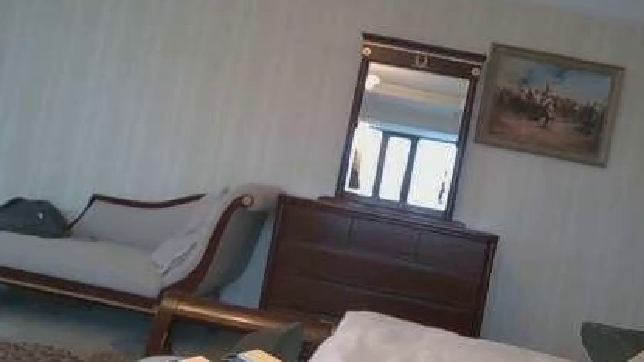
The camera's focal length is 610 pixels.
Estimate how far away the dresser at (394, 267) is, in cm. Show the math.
Real size ≈ 112.6 cm
Endpoints: (271, 249), (487, 281)
Size in the image = √((487 − 271)² + (281 − 249)²) = 218 px
Distance from the camera = focal length × real size / size in the image = 610 × 112.6 / 218 = 315.1 cm
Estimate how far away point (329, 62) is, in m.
3.635
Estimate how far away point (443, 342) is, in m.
1.522
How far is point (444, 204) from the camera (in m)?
3.571
